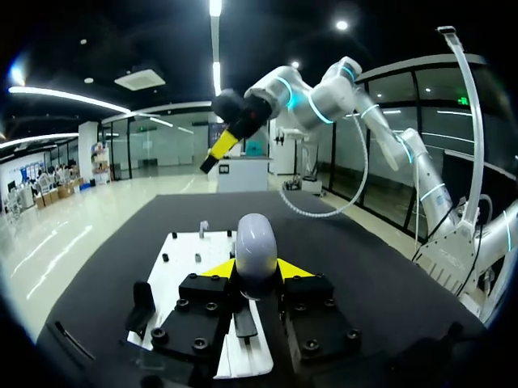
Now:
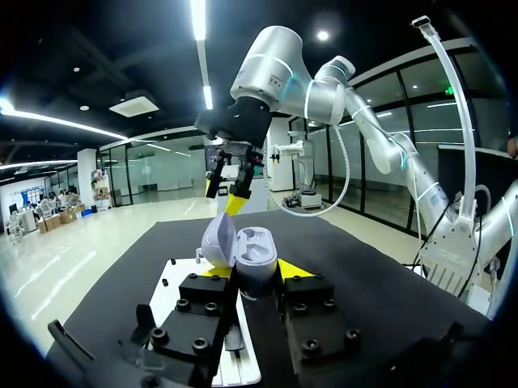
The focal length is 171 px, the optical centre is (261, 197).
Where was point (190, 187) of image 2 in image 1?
[190, 163]
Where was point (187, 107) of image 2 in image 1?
[194, 83]
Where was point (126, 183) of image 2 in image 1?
[126, 157]
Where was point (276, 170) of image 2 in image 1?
[279, 153]
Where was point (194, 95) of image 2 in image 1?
[203, 71]
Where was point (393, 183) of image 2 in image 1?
[396, 181]
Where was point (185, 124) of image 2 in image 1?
[191, 99]
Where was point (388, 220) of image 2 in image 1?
[386, 216]
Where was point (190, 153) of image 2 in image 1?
[193, 130]
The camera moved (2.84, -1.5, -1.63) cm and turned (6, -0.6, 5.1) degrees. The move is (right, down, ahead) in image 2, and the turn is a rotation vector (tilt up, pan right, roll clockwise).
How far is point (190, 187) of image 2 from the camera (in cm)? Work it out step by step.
In image 1: (190, 163)
Lens distortion: too large to triangulate
Depth ≈ 470.7 cm
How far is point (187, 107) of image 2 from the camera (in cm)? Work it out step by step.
In image 1: (194, 83)
Lens distortion: too large to triangulate
Depth ≈ 335.2 cm
